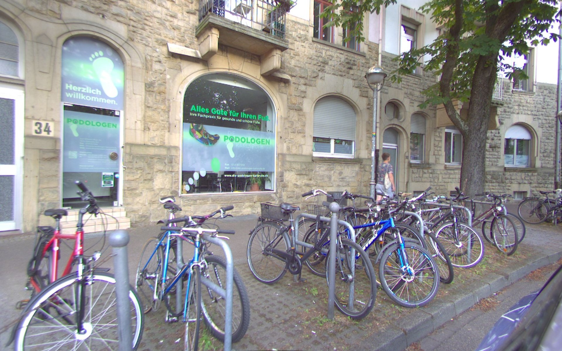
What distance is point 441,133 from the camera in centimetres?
1223

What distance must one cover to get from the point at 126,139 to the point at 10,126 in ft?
5.95

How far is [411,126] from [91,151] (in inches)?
427

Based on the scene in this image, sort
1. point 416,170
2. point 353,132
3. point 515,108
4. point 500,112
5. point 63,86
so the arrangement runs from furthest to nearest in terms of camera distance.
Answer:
point 515,108 → point 500,112 → point 416,170 → point 353,132 → point 63,86

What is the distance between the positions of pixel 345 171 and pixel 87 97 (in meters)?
7.43

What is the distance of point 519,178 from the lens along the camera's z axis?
13.4 meters

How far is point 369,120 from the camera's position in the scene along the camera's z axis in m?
10.4

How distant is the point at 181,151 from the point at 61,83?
255 cm

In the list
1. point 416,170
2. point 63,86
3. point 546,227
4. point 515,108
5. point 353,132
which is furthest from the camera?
point 515,108

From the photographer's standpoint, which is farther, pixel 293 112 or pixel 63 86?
pixel 293 112

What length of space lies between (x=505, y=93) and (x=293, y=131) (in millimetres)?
10974

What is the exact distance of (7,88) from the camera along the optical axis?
4.99 m

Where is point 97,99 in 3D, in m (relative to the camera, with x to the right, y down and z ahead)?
(-3.67, -1.44, 5.92)

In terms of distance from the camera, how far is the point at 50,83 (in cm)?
524

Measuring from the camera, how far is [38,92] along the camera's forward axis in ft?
16.8

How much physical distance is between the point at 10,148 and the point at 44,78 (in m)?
1.32

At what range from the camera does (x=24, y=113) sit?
203 inches

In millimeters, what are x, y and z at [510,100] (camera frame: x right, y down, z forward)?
(10648, -3152, 13298)

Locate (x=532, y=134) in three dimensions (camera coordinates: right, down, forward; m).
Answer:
(12.18, -1.75, 13.87)

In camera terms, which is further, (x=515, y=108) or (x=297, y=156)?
(x=515, y=108)

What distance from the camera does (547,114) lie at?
1381 cm

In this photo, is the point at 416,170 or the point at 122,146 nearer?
the point at 122,146

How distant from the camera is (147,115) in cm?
640
